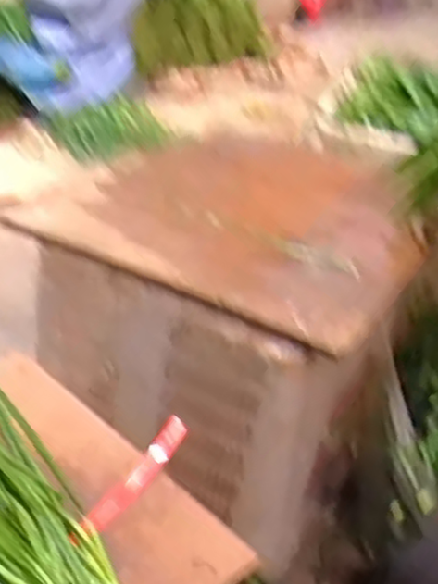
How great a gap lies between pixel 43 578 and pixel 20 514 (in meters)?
0.074

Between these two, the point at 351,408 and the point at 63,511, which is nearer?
the point at 63,511

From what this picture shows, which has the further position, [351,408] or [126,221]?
[126,221]

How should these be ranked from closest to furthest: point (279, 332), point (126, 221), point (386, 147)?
point (279, 332) → point (126, 221) → point (386, 147)

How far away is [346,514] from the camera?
1.018 meters

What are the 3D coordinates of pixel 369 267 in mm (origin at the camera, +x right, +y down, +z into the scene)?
(187, -27, 921)

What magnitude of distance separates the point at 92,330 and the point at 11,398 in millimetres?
185

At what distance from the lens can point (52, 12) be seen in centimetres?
244.5

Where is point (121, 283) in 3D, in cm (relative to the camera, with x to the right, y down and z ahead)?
(-11.6, -0.9, 86.0)

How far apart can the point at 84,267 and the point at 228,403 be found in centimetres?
24.0

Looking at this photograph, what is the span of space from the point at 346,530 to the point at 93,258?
1.755 ft

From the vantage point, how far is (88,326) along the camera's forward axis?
35.76 inches

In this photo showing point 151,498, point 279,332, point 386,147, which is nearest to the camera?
point 151,498

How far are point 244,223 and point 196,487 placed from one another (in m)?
0.350

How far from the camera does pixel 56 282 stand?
912 mm

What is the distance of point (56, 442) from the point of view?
693 mm

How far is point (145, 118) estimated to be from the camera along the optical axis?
7.698ft

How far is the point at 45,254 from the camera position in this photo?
2.976 ft

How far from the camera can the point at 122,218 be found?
0.982 meters

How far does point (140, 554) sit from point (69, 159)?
1654 mm

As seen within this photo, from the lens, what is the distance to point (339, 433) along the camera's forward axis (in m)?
0.901

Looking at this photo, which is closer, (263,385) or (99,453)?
(99,453)

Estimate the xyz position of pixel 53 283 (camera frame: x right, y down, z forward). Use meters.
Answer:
(-0.212, -0.010, 0.917)
